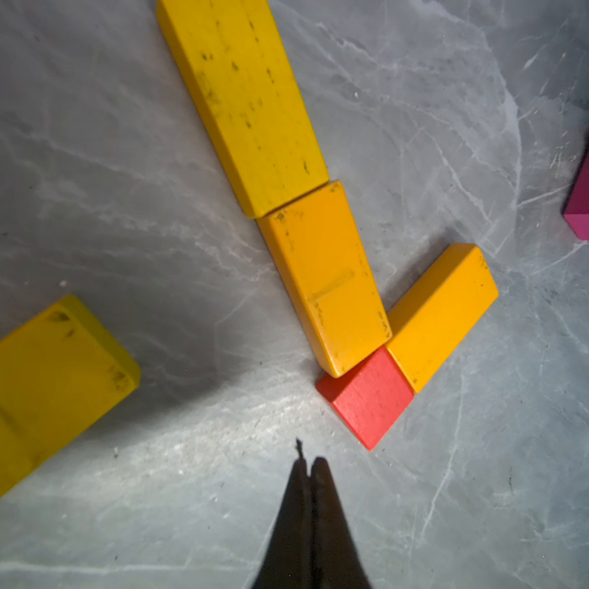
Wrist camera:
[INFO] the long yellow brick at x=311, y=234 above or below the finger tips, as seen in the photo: above
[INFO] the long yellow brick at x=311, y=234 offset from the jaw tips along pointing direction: 4 cm
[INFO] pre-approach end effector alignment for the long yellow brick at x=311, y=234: left 0 cm, then up 5 cm
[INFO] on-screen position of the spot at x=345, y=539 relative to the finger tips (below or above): below
